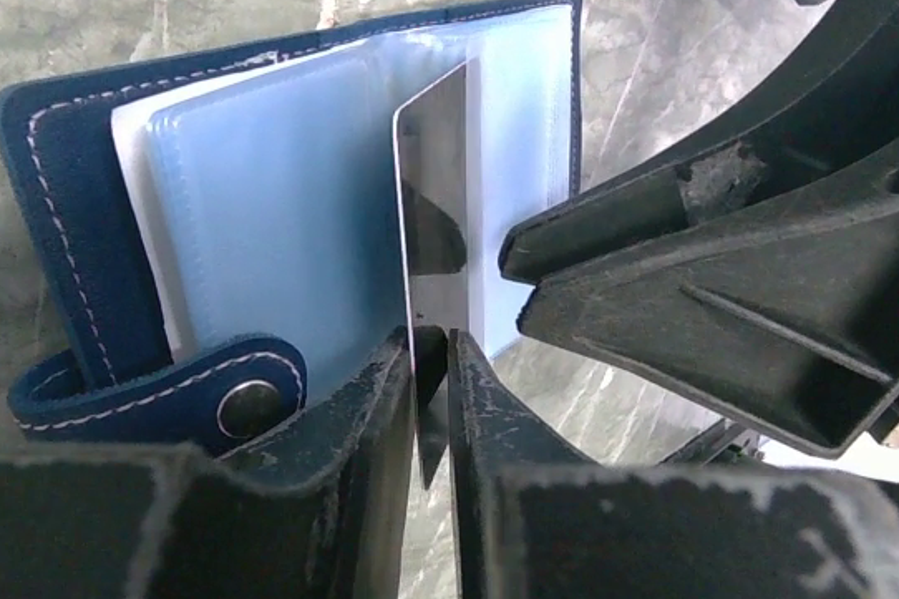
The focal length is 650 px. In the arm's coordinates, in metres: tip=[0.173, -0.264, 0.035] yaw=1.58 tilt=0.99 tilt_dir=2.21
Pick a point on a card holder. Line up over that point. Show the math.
Card holder: at (262, 183)
Spot straight below the gripper: (375, 316)
Error right in the picture ≈ -0.042 m
Error up in the picture ≈ 0.045 m
Picture right, in the arm's axes = (cos(yaw), sin(yaw)) = (cos(1.58), sin(1.58)) = (-0.009, 1.000)
Picture up, in the arm's axes = (-sin(yaw), cos(yaw)) = (-1.000, -0.009)
Move = error right × picture right + error up × picture up = -0.042 × (-0.009, 1.000) + 0.045 × (-1.000, -0.009) = (-0.045, -0.042) m
New position = tip + move = (0.173, -0.264) + (-0.045, -0.042) = (0.128, -0.306) m
Length of the move = √((-0.045)² + (-0.042)²) = 0.062 m
Already lined up (within 0.02 m)? 0.062 ≥ 0.02, so no
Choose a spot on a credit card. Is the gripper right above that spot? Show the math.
Credit card: at (435, 183)
Spot straight below the gripper: (375, 316)
Error right in the picture ≈ 0.002 m
Error up in the picture ≈ 0.037 m
Picture right, in the arm's axes = (cos(yaw), sin(yaw)) = (cos(1.58), sin(1.58)) = (-0.009, 1.000)
Picture up, in the arm's axes = (-sin(yaw), cos(yaw)) = (-1.000, -0.009)
Move = error right × picture right + error up × picture up = 0.002 × (-0.009, 1.000) + 0.037 × (-1.000, -0.009) = (-0.037, 0.002) m
New position = tip + move = (0.173, -0.264) + (-0.037, 0.002) = (0.136, -0.262) m
Length of the move = √((-0.037)² + 0.002²) = 0.037 m
Lined up (within 0.02 m)? 0.037 ≥ 0.02, so no
